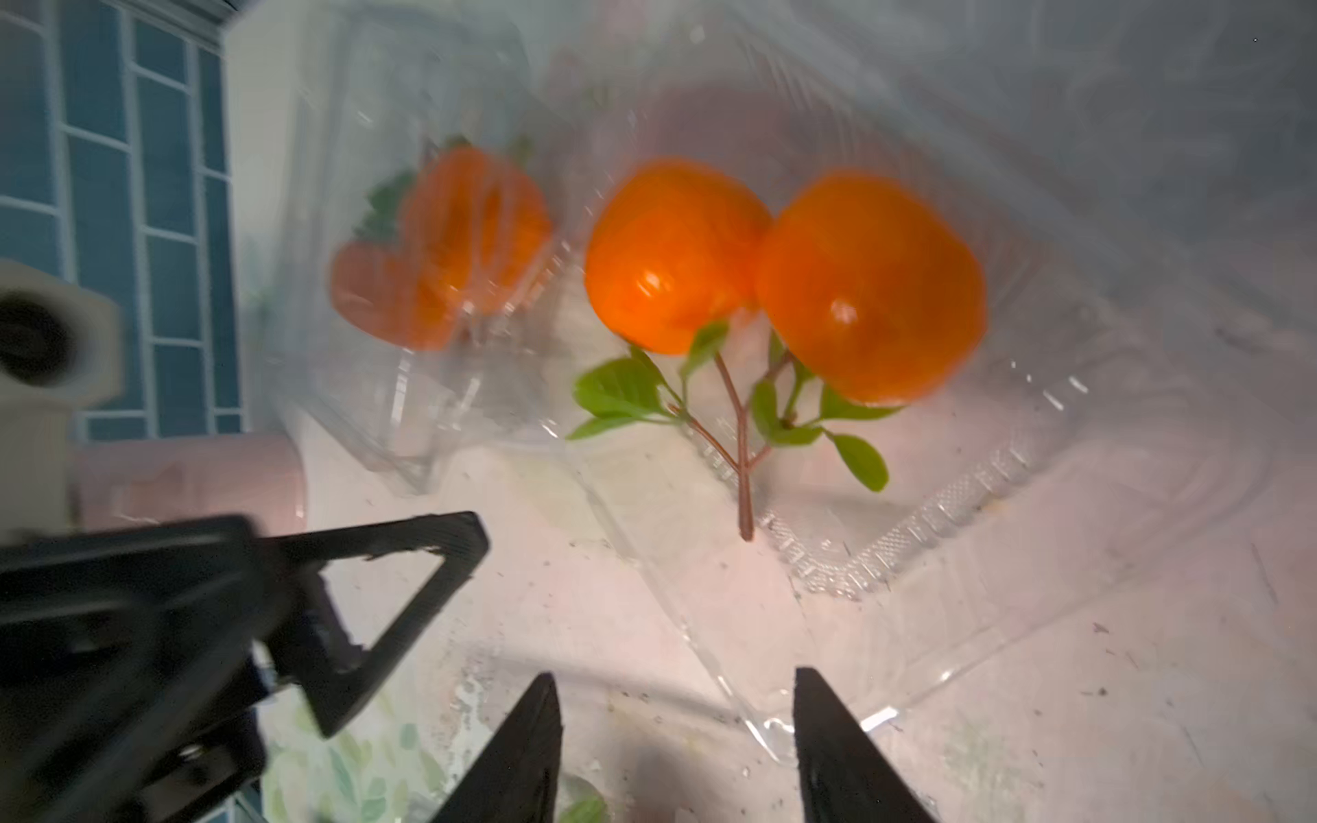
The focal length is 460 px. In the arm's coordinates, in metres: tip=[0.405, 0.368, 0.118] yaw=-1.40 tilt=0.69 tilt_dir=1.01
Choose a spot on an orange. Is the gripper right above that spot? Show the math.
Orange: pixel (871, 289)
Spot straight below the gripper: (804, 558)
Error right in the picture ~ 0.031 m
Error up in the picture ~ 0.082 m
Picture right, in the arm's axes = (cos(yaw), sin(yaw)) = (cos(-1.40), sin(-1.40)) = (0.170, -0.985)
Picture up, in the arm's axes = (-sin(yaw), cos(yaw)) = (0.985, 0.170)
Move = error right * picture right + error up * picture up = 0.031 * (0.170, -0.985) + 0.082 * (0.985, 0.170) = (0.086, -0.017) m
Goal = tip + move = (0.405, 0.368) + (0.086, -0.017) = (0.491, 0.351) m
Distance to move = sqrt(0.086**2 + (-0.017)**2) = 0.088 m
Lined up (within 0.02 m)? 0.088 >= 0.02, so no
